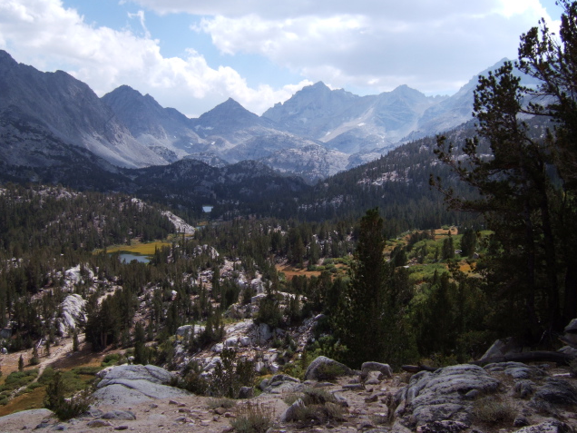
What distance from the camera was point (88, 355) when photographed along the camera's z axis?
6813 cm

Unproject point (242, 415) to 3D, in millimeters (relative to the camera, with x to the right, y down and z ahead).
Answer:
(-1272, 5554, 10873)

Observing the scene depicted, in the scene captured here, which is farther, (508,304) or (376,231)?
(376,231)

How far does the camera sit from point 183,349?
57.4 m

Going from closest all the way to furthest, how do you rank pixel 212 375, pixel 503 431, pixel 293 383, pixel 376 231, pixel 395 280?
pixel 503 431, pixel 293 383, pixel 212 375, pixel 376 231, pixel 395 280

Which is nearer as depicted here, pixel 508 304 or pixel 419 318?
pixel 508 304

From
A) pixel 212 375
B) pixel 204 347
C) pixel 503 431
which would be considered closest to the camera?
pixel 503 431

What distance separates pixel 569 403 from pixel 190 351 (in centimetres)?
5396

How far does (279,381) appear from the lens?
16194 mm

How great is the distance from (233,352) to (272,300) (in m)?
48.8

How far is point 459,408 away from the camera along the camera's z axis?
863cm

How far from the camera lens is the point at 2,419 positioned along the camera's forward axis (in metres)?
13.2

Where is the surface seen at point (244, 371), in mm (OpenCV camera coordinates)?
(-1905, 6766, 16956)

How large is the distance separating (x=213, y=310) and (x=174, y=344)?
19.8 m

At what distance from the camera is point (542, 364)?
505 inches

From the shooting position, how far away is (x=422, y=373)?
40.4ft

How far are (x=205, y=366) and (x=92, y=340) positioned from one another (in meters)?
38.2

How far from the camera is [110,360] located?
62.5 meters

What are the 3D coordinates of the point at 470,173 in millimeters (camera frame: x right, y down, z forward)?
(8718, -2037, 18311)

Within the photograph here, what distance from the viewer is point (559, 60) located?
15.3 m

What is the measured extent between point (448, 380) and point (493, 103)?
12.9 m

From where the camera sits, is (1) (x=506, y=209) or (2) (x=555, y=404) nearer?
(2) (x=555, y=404)

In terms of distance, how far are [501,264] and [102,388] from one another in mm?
18029
